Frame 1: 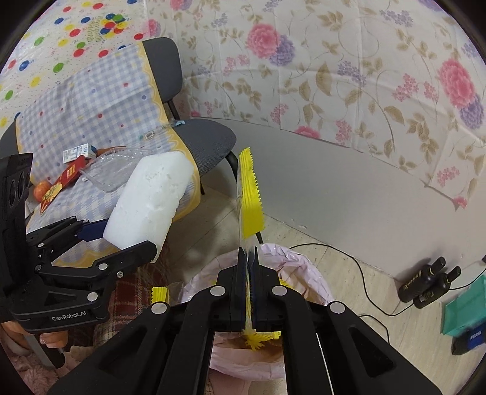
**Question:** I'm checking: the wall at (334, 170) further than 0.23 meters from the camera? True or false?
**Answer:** true

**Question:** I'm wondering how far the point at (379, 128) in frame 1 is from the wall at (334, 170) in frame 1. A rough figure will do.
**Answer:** around 0.19 meters

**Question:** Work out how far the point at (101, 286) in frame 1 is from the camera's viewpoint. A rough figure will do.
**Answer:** around 0.08 meters

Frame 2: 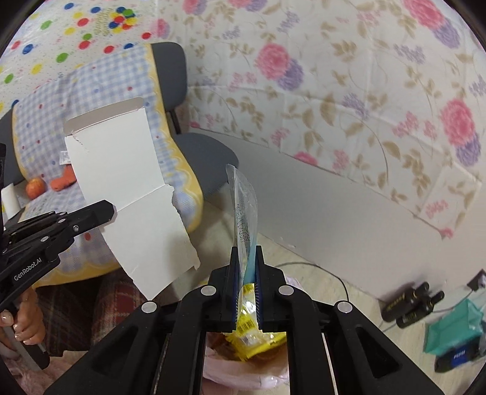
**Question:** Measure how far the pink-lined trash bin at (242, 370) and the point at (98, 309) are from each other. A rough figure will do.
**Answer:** around 0.33 meters

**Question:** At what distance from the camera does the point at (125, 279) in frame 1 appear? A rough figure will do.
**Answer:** around 0.28 meters

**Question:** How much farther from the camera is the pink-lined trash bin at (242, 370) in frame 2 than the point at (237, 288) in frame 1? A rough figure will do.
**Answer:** 0.21 meters

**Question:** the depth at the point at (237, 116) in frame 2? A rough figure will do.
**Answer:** around 0.61 meters

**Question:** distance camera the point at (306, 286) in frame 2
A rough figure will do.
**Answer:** around 0.64 meters

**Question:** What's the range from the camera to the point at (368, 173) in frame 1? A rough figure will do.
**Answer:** around 0.41 meters

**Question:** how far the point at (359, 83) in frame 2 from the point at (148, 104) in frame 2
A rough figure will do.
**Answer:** around 0.60 meters

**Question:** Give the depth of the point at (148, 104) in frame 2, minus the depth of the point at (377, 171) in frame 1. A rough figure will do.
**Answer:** 0.12 meters

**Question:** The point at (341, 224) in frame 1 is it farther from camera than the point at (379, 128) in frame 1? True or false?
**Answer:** true

